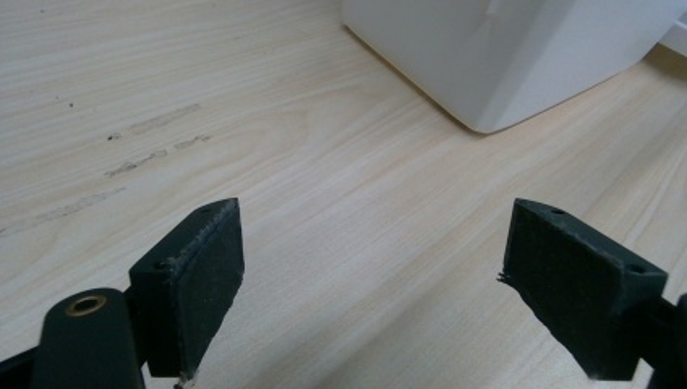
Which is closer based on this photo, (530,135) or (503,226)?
(503,226)

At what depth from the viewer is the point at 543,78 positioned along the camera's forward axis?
194 millimetres

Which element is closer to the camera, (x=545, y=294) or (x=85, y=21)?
(x=545, y=294)

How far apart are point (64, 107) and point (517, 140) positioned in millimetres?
264

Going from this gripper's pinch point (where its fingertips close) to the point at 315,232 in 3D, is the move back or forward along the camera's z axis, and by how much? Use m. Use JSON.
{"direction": "forward", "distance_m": 0.049}

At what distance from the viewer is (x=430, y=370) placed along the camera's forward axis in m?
0.133

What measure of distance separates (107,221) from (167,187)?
0.028 meters

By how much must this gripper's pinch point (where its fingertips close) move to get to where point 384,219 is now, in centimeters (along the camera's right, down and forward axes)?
(1.0, 0.5, 5.8)

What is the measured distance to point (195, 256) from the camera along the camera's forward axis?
2.83 inches

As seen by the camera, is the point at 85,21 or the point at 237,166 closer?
the point at 237,166

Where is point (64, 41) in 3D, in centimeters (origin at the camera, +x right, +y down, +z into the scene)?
(-17.9, -9.8, 22.3)

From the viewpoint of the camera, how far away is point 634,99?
0.269 m

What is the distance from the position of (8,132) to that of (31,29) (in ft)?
0.317

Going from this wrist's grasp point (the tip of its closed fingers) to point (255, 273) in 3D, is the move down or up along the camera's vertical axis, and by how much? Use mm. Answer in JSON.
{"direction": "down", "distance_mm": 25}

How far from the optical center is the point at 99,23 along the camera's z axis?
0.240 meters

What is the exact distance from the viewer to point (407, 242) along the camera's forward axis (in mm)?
166

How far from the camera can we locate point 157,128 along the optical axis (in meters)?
0.188

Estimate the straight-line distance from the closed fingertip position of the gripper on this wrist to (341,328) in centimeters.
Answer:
5.3

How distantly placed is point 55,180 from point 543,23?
0.770 feet

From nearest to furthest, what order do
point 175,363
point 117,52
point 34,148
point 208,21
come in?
point 175,363, point 34,148, point 117,52, point 208,21

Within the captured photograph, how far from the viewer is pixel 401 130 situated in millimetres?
213

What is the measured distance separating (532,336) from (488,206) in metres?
0.066

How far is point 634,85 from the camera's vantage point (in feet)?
0.926

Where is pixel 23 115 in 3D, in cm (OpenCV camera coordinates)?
(-16.7, -4.1, 18.2)

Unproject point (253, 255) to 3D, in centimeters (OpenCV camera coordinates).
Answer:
(-3.9, 2.6, 15.2)

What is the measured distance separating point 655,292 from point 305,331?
0.108m

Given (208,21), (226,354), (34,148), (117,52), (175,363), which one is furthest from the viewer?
(208,21)
